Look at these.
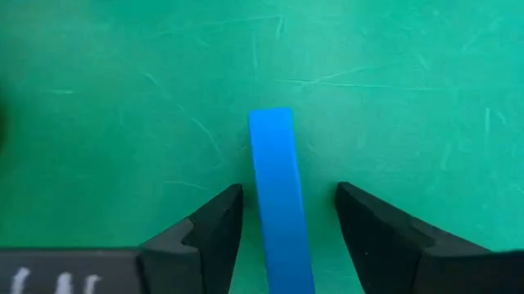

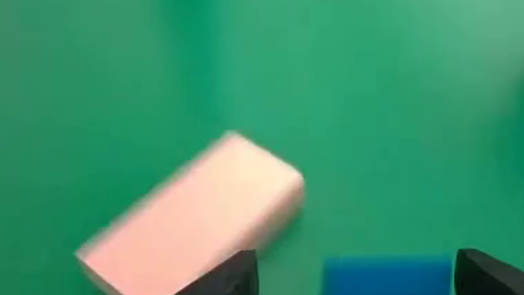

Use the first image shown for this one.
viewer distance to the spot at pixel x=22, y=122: 0.112 metres.
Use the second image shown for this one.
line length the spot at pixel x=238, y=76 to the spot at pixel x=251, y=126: 0.031 metres.
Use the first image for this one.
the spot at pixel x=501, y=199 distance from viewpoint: 0.102 metres.
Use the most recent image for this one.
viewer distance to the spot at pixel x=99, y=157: 0.167 metres.
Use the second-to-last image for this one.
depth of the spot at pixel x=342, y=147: 0.106 metres.
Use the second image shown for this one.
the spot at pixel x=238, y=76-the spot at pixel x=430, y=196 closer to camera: The spot at pixel x=430, y=196.
